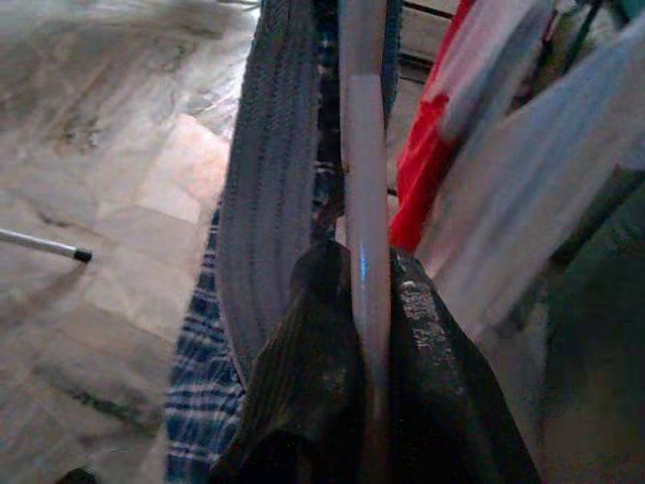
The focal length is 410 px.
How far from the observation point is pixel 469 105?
0.411 meters

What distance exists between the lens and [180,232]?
947 mm

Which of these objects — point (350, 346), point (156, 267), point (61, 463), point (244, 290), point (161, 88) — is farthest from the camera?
point (161, 88)

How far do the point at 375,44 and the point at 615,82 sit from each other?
0.349 meters

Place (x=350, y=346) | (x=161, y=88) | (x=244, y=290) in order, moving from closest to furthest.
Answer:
(x=350, y=346)
(x=244, y=290)
(x=161, y=88)

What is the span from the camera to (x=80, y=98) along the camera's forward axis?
46.82 inches

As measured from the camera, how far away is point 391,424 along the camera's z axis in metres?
0.064

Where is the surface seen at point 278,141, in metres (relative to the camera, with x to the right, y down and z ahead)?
(-0.014, -0.030, 0.128)

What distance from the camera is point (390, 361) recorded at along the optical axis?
0.065 m

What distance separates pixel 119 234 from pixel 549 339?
3.058 feet

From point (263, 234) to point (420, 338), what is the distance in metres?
0.074

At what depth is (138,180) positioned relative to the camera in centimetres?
102.6

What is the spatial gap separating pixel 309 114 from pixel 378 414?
0.092 meters

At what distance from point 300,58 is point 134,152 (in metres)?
1.093

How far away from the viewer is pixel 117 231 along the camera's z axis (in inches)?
36.45

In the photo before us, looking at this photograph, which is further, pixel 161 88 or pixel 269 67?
pixel 161 88

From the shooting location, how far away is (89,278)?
849 millimetres

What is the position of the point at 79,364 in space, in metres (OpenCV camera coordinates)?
(-0.445, 0.234, 0.744)

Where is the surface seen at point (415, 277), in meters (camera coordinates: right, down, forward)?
(0.017, 0.007, 0.074)

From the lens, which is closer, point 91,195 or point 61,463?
point 61,463

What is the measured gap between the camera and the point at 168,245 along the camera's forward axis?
92.2cm

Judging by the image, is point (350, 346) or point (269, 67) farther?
point (269, 67)

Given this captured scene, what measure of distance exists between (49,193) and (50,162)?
106 mm
